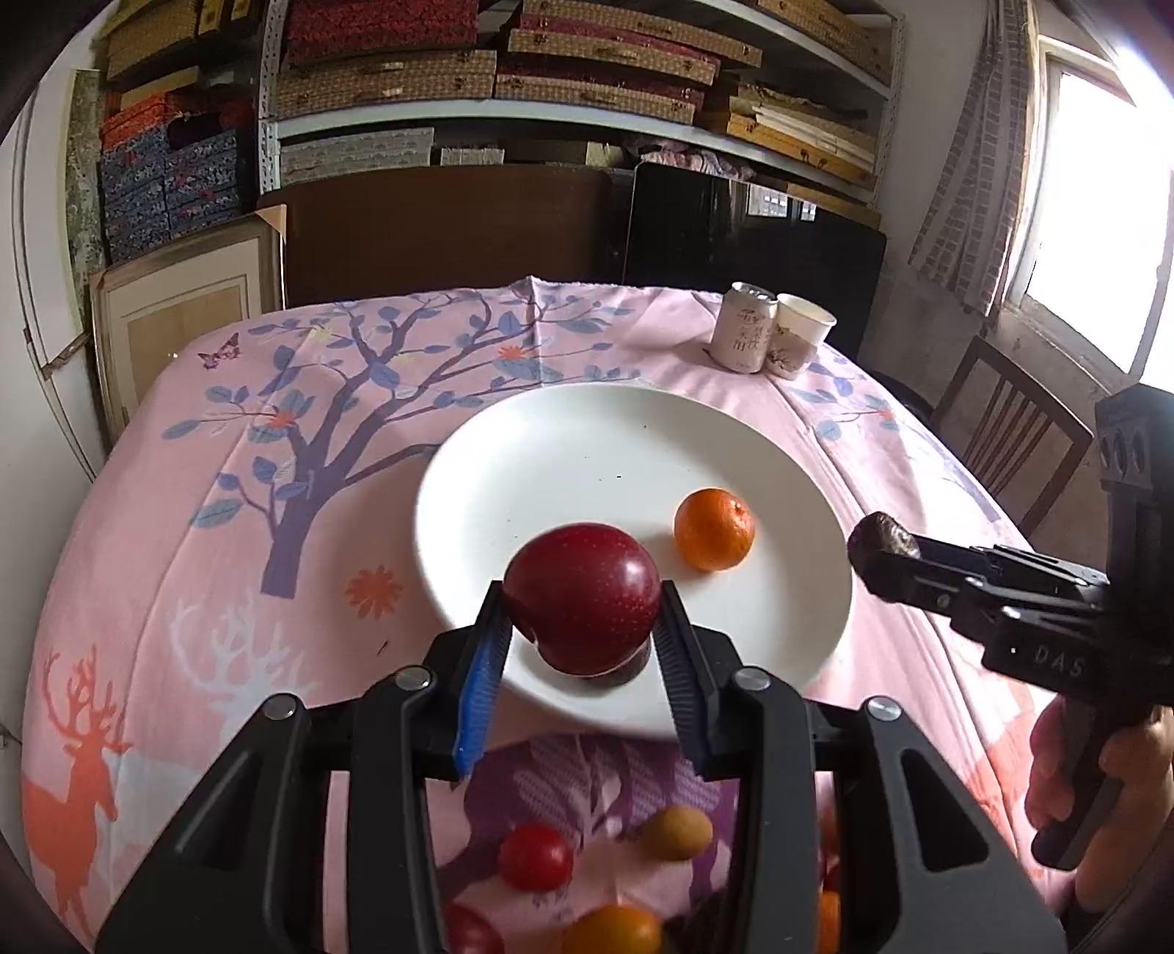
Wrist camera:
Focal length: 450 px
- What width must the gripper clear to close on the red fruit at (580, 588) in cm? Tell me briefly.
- The red fruit at (580, 588) is roughly 3.7 cm across.
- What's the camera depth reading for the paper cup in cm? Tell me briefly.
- The camera is separated from the paper cup by 42.3 cm.
